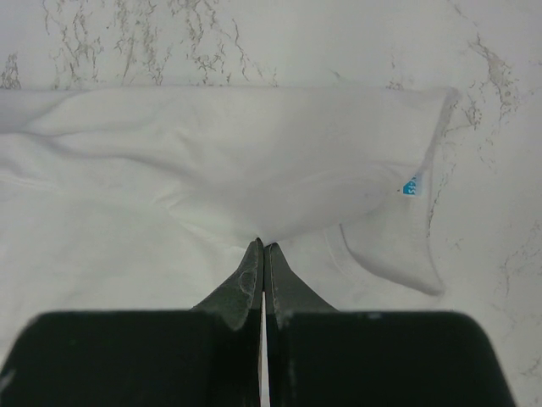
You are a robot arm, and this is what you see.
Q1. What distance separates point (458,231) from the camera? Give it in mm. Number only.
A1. 270

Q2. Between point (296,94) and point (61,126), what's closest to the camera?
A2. point (296,94)

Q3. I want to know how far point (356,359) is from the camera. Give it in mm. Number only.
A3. 31

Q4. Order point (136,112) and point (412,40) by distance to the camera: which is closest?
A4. point (412,40)

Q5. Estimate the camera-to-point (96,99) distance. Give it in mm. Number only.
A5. 351

